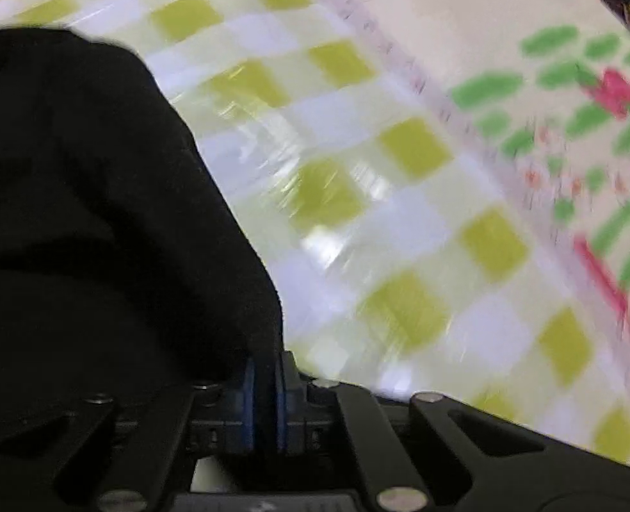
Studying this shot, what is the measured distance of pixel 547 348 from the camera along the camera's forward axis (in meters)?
0.361

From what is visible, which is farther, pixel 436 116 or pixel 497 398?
pixel 436 116

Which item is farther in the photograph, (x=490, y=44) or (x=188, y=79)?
(x=490, y=44)

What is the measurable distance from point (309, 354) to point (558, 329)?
22.0cm

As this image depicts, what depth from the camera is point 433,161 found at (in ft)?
1.359

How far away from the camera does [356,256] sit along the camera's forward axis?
1.167 feet

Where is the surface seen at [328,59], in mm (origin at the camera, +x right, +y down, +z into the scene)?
(15, -185, 430)

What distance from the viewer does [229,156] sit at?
35.7 cm

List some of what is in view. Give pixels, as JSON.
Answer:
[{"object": "pants", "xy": [43, 229]}]

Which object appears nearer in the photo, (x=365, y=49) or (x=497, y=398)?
(x=497, y=398)

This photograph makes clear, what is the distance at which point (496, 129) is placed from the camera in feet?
1.493

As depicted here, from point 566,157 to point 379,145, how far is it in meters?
0.230

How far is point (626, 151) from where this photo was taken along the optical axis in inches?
20.07

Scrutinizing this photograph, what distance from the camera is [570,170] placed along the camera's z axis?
459 millimetres

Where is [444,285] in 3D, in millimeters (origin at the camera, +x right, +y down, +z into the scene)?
(101, 23, 363)

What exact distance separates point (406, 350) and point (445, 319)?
4.2 cm

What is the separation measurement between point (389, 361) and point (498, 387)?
0.092 meters

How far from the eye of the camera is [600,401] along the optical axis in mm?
356
